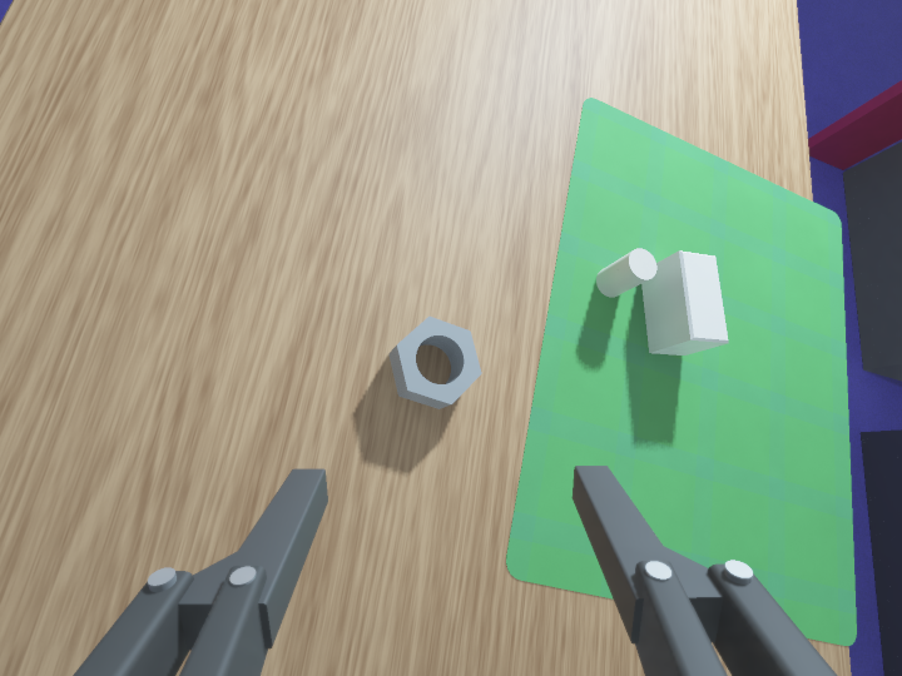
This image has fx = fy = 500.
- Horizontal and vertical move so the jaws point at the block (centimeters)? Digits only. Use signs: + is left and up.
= [-13.2, +1.5]
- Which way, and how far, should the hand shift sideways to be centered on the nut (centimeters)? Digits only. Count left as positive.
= -0.3
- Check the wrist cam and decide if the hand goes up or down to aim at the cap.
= up
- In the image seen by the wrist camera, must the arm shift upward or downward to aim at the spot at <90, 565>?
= down
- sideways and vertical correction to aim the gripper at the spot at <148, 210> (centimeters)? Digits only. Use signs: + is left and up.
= [+14.1, +6.8]
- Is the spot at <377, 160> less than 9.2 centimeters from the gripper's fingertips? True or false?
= False.
